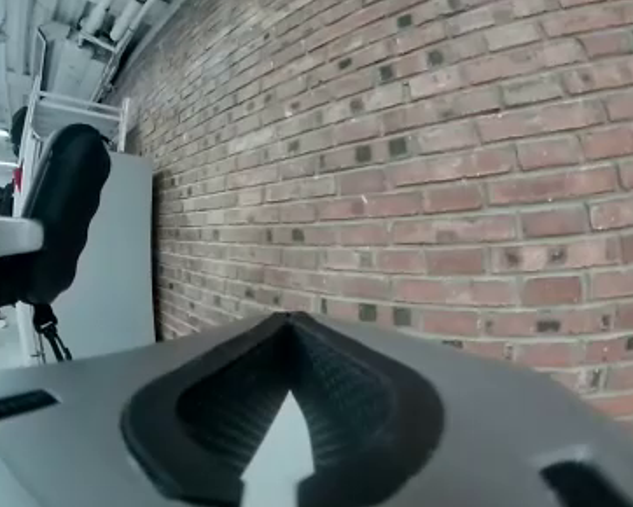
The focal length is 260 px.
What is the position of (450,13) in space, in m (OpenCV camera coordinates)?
(0.307, -0.483, 0.386)

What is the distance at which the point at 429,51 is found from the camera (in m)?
0.433

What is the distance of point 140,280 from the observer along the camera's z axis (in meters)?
1.064

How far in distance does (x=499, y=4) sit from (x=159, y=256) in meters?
1.523

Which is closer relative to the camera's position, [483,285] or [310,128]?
[483,285]

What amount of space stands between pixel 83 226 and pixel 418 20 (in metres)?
0.708

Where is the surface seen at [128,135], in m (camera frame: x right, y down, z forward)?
(-1.350, -0.788, 1.474)

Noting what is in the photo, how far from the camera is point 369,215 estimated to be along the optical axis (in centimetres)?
57.1

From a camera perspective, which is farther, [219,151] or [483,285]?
[219,151]

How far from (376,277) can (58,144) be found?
57.1 cm

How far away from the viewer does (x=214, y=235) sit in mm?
901

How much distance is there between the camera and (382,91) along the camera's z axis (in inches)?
20.03

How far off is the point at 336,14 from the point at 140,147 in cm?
139.2

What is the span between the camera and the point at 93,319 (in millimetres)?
904

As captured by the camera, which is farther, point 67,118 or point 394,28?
point 67,118

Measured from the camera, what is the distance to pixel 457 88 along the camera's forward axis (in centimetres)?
42.4

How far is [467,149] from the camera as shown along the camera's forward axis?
44.0cm
